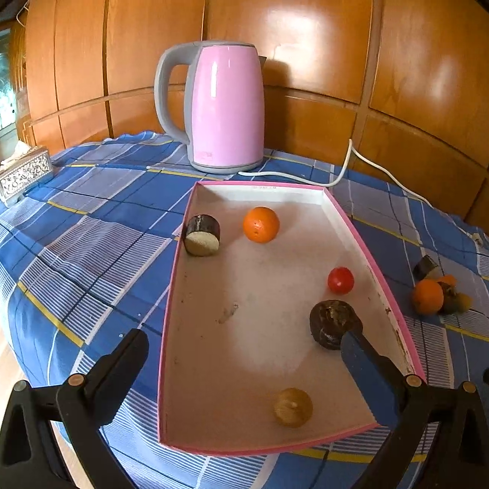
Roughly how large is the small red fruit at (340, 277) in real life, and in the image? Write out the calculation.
True size ≈ 2.6 cm
Edges: (340, 266), (340, 295)
Size in pixels = 295 − 266 = 29 px
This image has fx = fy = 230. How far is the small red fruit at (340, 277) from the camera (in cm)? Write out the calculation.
Depth = focal length × true size / size in pixels = 230 × 2.6 / 29 = 20.6 cm
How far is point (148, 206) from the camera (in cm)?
30.4
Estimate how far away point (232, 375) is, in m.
0.150
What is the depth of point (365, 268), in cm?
21.2
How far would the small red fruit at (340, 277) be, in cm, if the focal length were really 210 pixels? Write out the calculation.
Depth = focal length × true size / size in pixels = 210 × 2.6 / 29 = 18.8 cm
